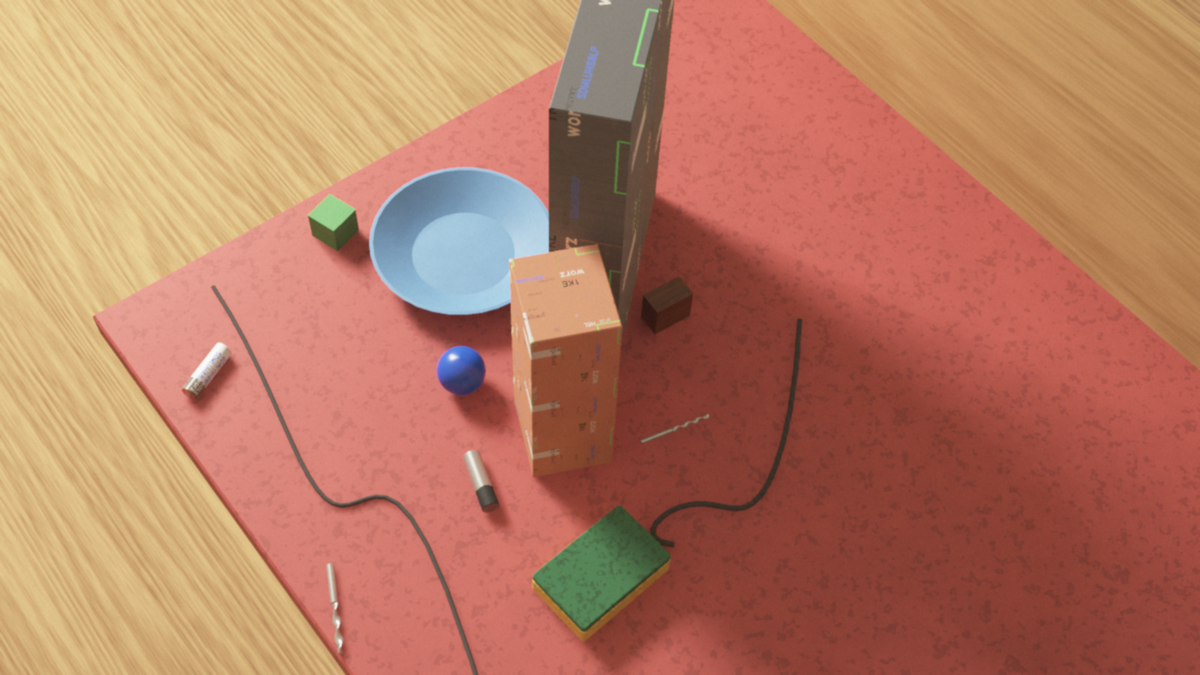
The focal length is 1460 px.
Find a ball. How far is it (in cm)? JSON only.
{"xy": [461, 370], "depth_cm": 116.7}
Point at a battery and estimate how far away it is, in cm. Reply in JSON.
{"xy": [481, 480], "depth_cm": 113.9}
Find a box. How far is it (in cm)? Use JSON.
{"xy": [565, 358], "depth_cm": 102.1}
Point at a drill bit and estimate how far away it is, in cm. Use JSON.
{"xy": [334, 605], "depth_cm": 108.8}
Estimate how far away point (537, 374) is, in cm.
103.1
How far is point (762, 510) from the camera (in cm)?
114.8
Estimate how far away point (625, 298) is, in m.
1.181
